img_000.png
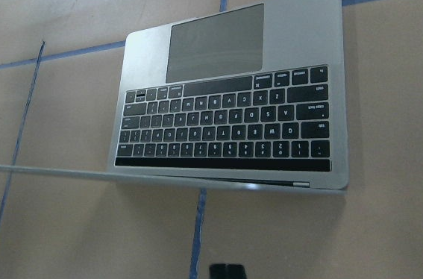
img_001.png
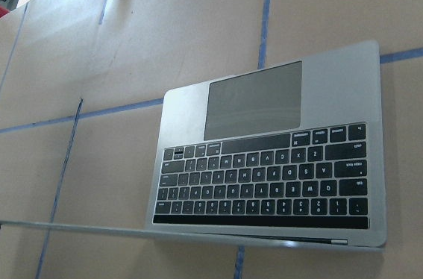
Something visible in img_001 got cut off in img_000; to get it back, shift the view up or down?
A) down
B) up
B)
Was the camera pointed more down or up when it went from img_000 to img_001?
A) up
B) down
A)
